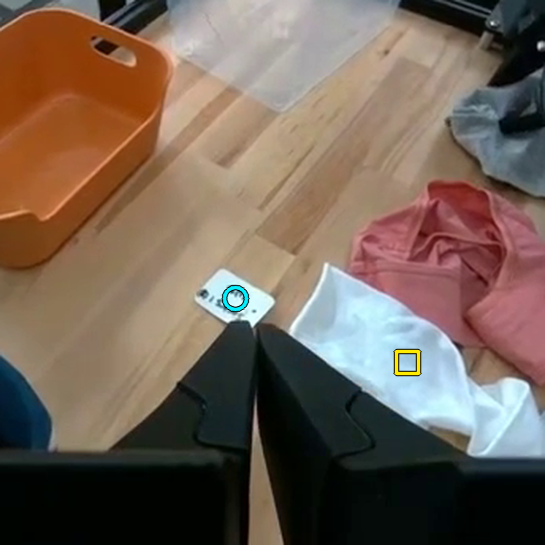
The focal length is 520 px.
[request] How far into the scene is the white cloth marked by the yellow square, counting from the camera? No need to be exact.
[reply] Approximately 0.33 m.
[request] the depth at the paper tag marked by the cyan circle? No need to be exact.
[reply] Somewhere near 0.37 m.
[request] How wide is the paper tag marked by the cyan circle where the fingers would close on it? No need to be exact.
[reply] Close to 0.05 m.
